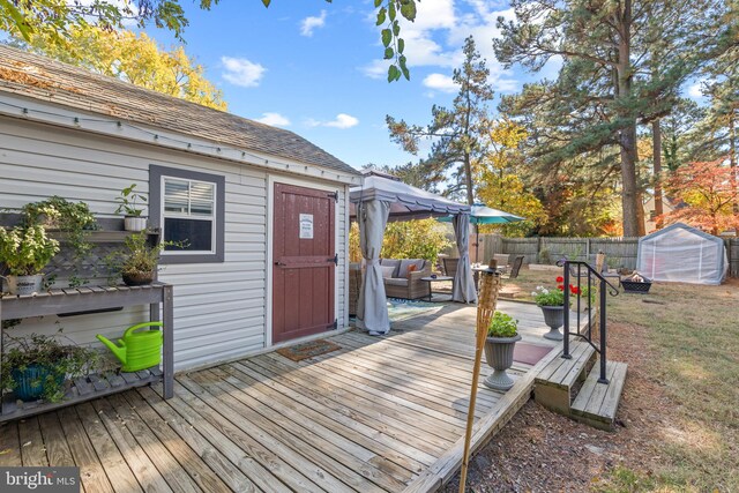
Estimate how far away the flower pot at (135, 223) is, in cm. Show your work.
Endpoints: (123, 224), (146, 224)
Actual size ≈ 19.6 cm
Size in pixels = 146 − 123 = 23 px
Focal length ≈ 330 px
Depth = focal length × actual size ÷ size in pixels = 330 × 19.6 ÷ 23 = 281.2 cm
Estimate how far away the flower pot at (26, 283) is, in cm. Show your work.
Endpoints: (6, 285), (42, 283)
Actual size ≈ 24.6 cm
Size in pixels = √((42 − 6)² + (285 − 283)²) = 36 px
Depth = focal length × actual size ÷ size in pixels = 330 × 24.6 ÷ 36 = 225.5 cm
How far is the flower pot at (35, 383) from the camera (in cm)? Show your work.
Endpoints: (11, 380), (65, 380)
Actual size ≈ 36.8 cm
Size in pixels = 65 − 11 = 54 px
Depth = focal length × actual size ÷ size in pixels = 330 × 36.8 ÷ 54 = 224.9 cm
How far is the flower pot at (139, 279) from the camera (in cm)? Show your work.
Endpoints: (121, 278), (153, 277)
Actual size ≈ 26.2 cm
Size in pixels = √((153 − 121)² + (278 − 277)²) = 32 px
Depth = focal length × actual size ÷ size in pixels = 330 × 26.2 ÷ 32 = 270.2 cm
